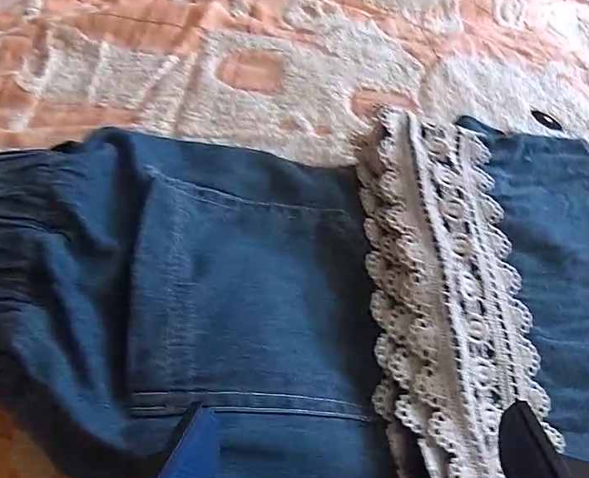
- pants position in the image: <273, 331>
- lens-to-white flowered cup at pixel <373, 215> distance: Not in this picture.
